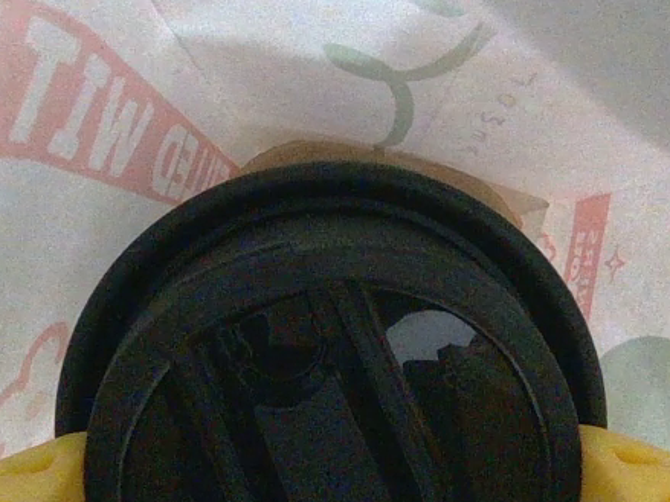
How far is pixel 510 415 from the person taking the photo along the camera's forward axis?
0.08 m

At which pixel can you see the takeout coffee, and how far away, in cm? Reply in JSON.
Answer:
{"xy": [331, 406], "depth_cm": 8.0}

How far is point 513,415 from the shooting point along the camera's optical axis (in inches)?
3.21

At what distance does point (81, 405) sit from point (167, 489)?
0.02 m

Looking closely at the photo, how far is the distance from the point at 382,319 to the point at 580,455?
35 millimetres

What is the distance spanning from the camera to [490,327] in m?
0.08

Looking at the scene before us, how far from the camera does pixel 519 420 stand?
82 mm

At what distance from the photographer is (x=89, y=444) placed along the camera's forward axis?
0.08 m

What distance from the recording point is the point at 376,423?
0.08 m

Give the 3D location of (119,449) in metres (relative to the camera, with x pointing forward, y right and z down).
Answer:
(0.079, -0.029, 0.026)

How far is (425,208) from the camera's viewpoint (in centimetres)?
9.0

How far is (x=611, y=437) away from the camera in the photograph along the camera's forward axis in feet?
0.28

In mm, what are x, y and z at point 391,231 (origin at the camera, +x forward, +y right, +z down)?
(84, 8, -3)

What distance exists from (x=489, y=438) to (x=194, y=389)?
0.04 meters

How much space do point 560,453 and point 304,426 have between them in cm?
3.7
